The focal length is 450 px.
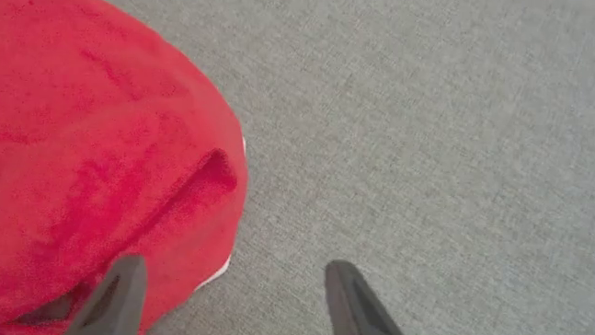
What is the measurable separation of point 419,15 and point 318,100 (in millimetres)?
75

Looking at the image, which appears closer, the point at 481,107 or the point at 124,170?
the point at 124,170

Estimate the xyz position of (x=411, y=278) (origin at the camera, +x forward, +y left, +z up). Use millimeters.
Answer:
(180, -43, -43)

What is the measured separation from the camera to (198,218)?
0.133m

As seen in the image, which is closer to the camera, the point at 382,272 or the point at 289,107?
the point at 382,272

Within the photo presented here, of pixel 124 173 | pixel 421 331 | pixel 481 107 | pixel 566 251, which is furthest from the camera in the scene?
pixel 481 107

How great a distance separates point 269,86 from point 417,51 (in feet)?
0.242

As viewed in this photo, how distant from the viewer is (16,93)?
0.456 ft

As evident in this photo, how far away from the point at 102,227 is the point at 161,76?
58 millimetres

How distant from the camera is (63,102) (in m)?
0.141

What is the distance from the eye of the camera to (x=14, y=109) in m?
0.137

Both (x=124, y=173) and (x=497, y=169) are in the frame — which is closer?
(x=124, y=173)

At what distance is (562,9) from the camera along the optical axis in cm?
26.9

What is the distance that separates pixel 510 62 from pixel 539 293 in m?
0.111

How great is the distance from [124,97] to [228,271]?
0.238 ft

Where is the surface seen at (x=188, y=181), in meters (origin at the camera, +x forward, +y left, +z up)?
(0.134, 0.032, -0.004)

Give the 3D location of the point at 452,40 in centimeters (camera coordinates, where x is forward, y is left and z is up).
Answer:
(24.0, -7.2, 5.9)

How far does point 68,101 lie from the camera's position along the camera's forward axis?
14.2 cm

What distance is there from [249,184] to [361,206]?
0.150 feet

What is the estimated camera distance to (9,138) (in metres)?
0.131

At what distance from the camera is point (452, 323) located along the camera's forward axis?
0.176m

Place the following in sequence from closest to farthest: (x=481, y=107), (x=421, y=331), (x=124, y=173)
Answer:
(x=124, y=173) < (x=421, y=331) < (x=481, y=107)

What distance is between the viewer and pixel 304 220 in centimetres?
18.1
